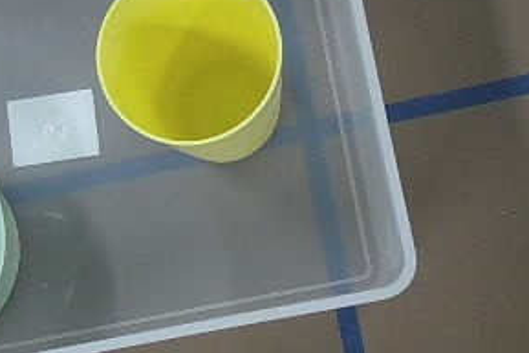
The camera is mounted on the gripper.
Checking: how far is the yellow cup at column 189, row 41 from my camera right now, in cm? 40.3 centimeters
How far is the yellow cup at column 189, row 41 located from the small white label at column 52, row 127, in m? 0.088 meters
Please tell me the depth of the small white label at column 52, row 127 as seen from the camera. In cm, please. 43.3 centimeters
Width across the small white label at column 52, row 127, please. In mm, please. 44 millimeters
